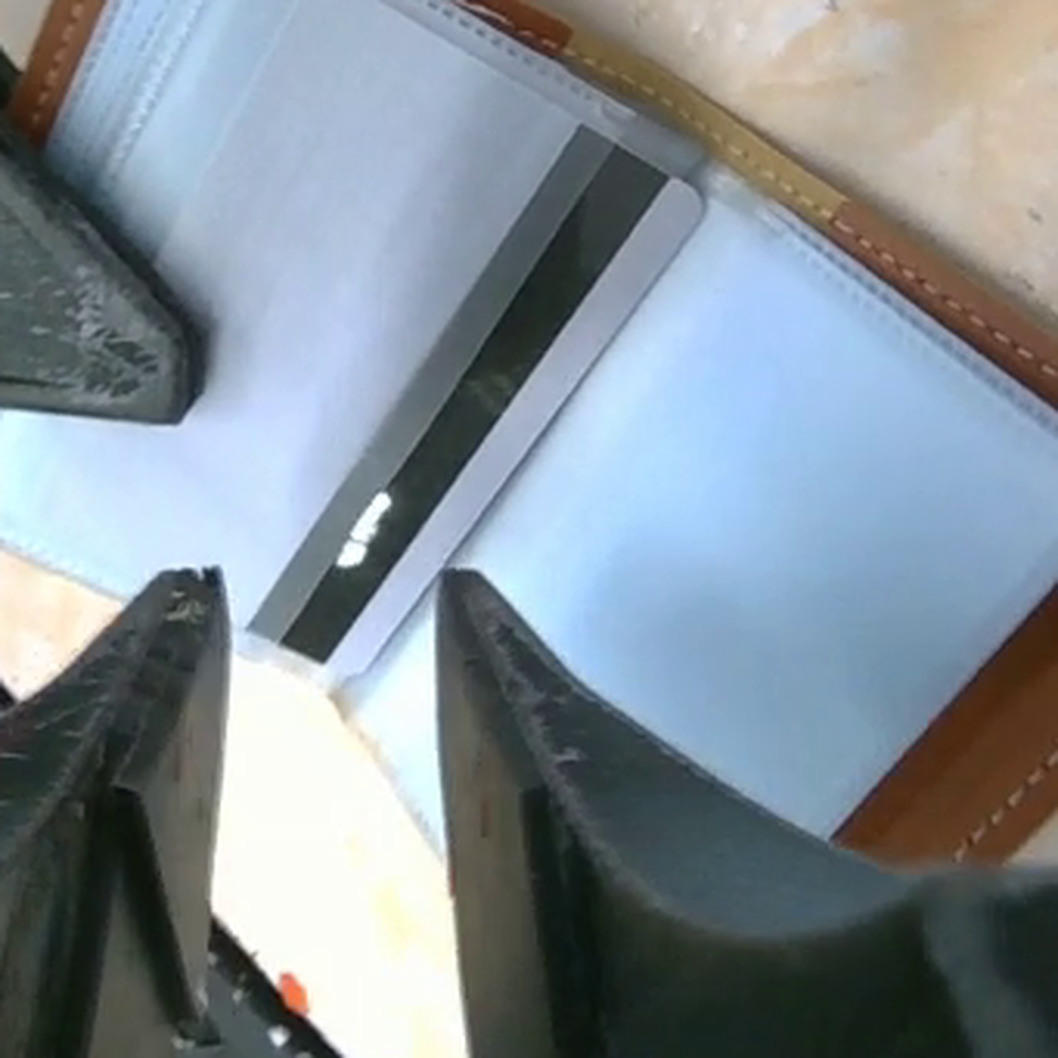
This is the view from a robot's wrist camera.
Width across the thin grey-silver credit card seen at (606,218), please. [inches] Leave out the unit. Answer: 0.7
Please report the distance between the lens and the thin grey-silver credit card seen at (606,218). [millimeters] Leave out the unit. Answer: 160
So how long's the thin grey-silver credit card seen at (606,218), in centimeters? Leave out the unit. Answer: 8.2
